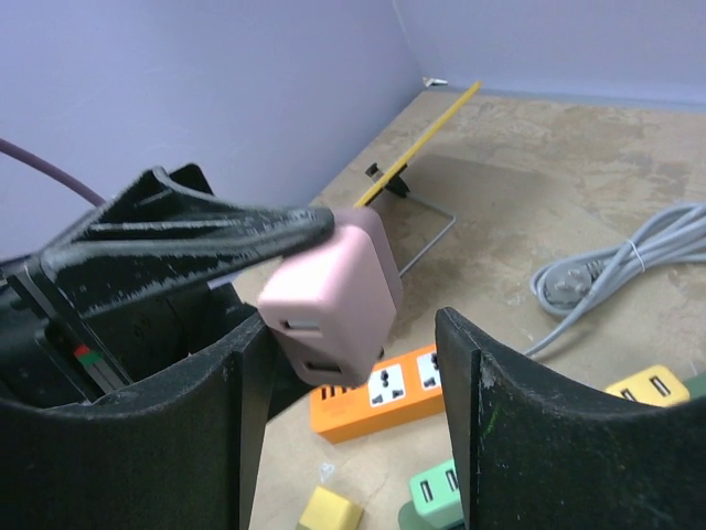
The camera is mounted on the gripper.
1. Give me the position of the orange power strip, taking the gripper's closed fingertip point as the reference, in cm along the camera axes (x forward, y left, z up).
(22.4, -3.6, -9.1)
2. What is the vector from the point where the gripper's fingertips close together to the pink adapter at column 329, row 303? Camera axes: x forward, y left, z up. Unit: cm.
(-3.5, 0.7, 0.7)
